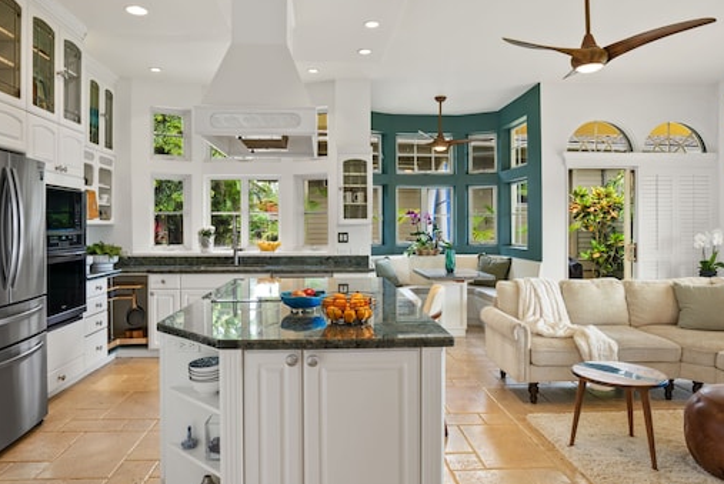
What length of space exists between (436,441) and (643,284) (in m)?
3.46

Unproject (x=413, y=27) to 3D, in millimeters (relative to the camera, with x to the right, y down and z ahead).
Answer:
(455, -1903, 4545)

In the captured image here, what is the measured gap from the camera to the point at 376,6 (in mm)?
3629

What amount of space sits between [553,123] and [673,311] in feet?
9.13

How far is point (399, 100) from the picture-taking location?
7.06 metres

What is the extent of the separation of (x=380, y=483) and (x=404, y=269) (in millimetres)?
5144

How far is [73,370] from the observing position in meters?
4.24

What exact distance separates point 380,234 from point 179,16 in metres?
4.54

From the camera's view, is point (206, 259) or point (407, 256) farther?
point (407, 256)

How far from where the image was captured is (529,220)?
682 cm

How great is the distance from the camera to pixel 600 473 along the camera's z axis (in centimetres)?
279

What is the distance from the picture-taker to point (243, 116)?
3106mm

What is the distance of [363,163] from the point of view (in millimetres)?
6052

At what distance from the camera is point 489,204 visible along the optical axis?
803cm

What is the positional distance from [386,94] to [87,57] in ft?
11.5

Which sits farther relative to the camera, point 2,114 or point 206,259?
point 206,259

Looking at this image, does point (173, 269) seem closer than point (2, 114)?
No

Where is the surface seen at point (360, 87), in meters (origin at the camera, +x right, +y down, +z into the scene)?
(-0.02, -1.81, 5.98)

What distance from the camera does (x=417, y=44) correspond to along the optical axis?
4.97m

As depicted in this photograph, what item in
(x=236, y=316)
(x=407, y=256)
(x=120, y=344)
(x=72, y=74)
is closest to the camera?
(x=236, y=316)

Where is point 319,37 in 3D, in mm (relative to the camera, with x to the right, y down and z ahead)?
(-360, -1708, 4261)

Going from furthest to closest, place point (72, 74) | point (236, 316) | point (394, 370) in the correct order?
point (72, 74), point (236, 316), point (394, 370)

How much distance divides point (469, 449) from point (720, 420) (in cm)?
132
